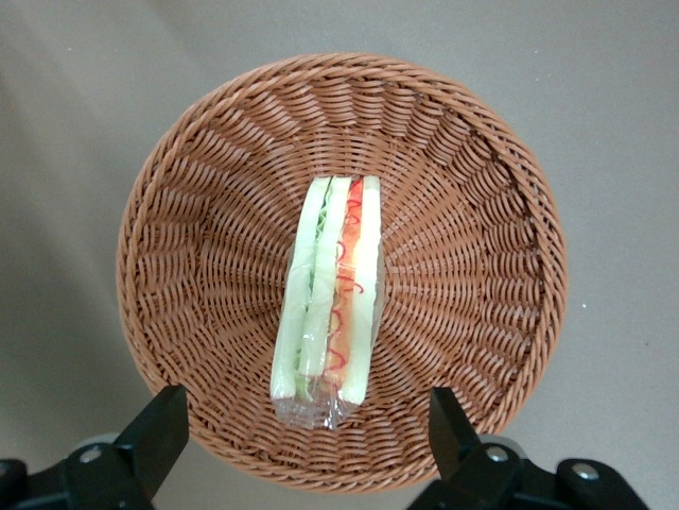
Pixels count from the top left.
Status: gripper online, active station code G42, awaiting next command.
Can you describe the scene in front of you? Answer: I'm looking down at a round, brown woven basket on a plain grey surface. Inside it lies what looks like a sandwich in clear wrapping, with pale bread, a green filling and an orange filling with red squiggles. My two black gripper fingers show at the bottom corners of the view.
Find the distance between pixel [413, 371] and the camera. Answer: About 0.317 meters from the camera.
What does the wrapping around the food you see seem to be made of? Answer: Clear plastic
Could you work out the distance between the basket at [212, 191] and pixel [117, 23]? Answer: It's about 0.138 meters.
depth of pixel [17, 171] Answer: I'd say 0.312 meters.
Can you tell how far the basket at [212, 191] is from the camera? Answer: The depth is 0.299 meters.
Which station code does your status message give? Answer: G42
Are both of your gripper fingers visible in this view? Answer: Yes, both are visible.
